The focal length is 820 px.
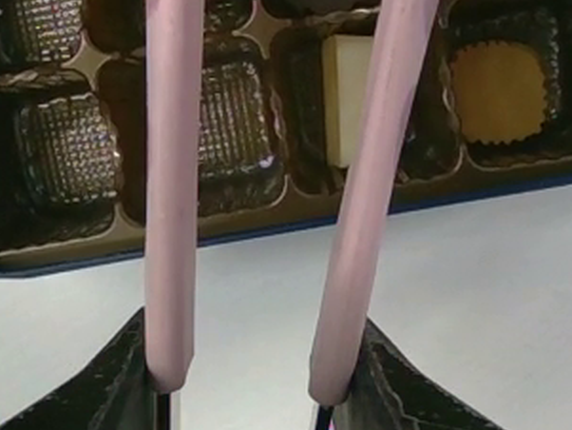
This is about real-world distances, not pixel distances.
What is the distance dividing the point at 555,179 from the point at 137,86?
0.105 m

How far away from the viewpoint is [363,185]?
10.3 cm

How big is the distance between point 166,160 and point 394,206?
4.22 inches

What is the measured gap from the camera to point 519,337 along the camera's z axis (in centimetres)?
26.0

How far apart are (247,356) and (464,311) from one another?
2.76 inches

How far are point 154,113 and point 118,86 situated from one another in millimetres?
110

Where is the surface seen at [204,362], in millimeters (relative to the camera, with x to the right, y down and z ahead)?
(-27, 48, 264)

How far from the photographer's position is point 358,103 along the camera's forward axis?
222 millimetres

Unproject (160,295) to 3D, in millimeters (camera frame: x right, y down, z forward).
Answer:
(-17, 11, 110)

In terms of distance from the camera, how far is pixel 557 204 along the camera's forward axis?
0.253m

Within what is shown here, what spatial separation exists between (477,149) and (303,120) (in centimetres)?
4.7

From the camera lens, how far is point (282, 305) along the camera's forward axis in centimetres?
26.0

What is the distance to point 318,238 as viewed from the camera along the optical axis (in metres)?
0.256

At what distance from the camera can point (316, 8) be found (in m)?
0.221

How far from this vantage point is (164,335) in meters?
0.112

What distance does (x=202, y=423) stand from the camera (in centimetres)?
26.7

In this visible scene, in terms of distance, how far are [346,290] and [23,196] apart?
0.525ft

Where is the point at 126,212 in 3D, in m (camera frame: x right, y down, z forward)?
(-0.040, -0.001, 0.206)
